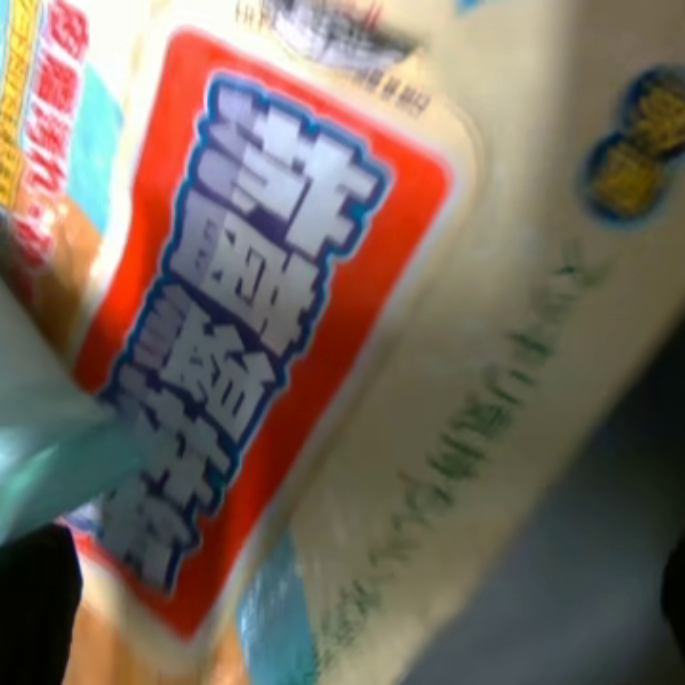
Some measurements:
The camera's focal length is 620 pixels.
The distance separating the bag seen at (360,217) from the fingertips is 5.2 cm.
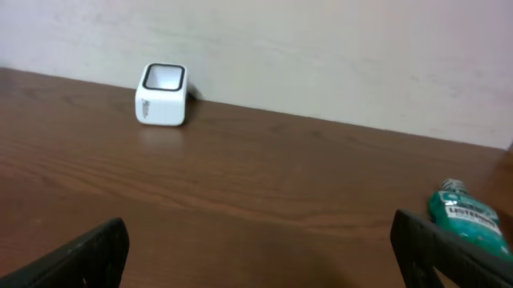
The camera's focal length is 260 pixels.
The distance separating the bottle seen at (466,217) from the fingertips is 34.3 cm.
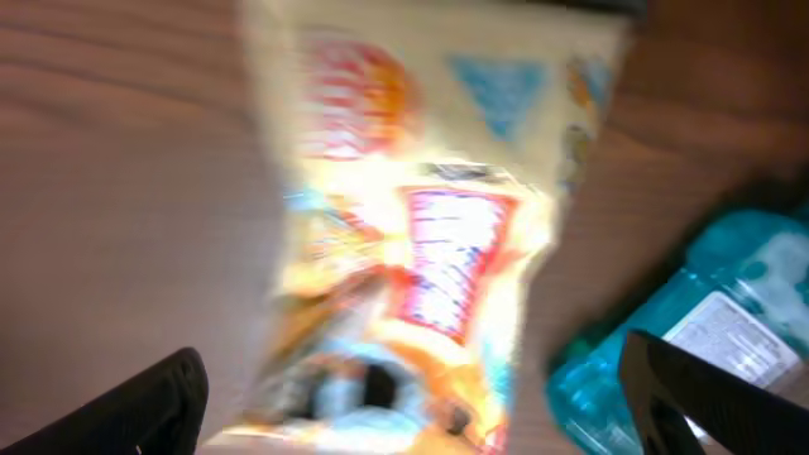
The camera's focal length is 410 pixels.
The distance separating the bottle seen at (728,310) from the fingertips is 15.8 cm.
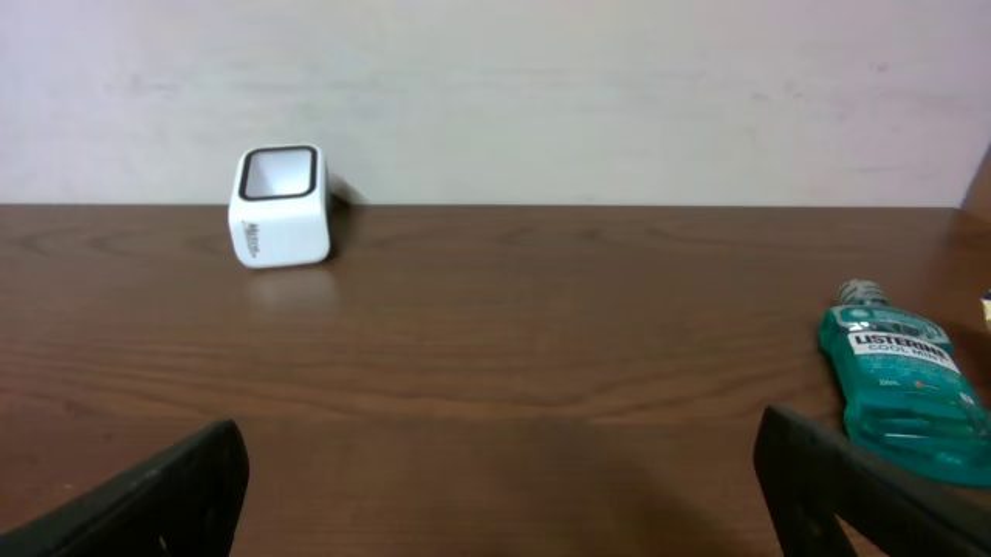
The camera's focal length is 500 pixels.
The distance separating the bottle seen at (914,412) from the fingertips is 30.6 cm.
